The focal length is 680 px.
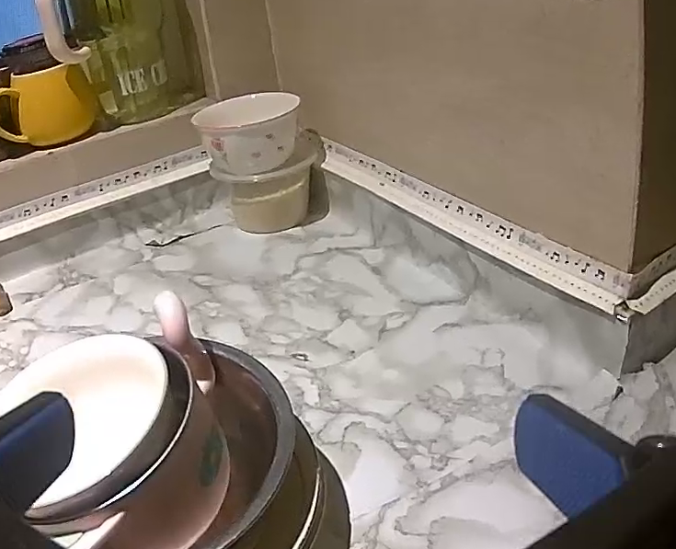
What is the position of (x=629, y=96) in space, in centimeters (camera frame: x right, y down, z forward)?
(17.2, -10.2, 36.7)

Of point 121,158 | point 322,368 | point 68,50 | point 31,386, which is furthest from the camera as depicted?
point 121,158

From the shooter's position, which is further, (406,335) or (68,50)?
(68,50)

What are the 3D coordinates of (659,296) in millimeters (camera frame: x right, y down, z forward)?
(216, 17, 426)

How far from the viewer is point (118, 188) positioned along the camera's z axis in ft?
2.308

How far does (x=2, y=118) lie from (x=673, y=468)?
69.7 centimetres

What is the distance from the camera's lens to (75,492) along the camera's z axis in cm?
25.7

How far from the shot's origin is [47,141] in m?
0.654

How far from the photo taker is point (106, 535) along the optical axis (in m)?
0.259

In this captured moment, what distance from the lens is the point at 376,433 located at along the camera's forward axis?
16.92 inches

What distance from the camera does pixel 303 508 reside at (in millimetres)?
322

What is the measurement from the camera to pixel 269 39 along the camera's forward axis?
28.78 inches

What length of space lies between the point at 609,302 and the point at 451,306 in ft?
0.487

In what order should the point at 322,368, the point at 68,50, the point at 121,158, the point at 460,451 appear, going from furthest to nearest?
the point at 121,158, the point at 68,50, the point at 322,368, the point at 460,451

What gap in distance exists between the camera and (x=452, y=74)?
1.636ft

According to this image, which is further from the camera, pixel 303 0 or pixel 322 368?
pixel 303 0

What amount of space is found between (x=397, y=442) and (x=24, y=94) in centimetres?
50.0

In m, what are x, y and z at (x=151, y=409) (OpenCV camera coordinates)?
(-0.080, 0.059, 0.286)

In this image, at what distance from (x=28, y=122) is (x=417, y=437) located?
1.634 ft

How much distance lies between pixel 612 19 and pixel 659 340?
222 mm

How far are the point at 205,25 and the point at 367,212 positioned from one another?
0.269 meters

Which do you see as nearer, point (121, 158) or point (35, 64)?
point (35, 64)

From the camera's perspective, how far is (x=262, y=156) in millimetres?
650
